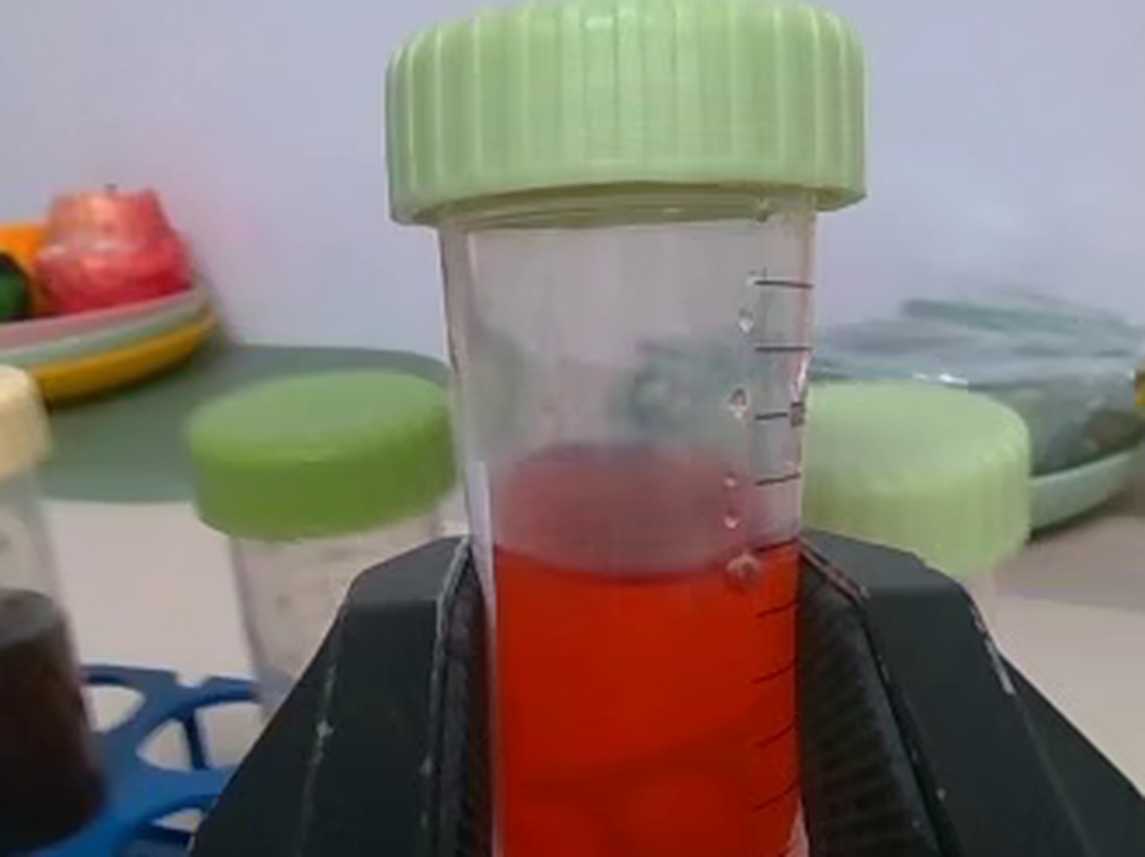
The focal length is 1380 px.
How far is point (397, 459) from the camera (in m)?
0.169
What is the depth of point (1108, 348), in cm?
43.2
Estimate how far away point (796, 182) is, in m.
0.081
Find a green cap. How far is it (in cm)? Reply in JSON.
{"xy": [633, 126], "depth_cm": 7.7}
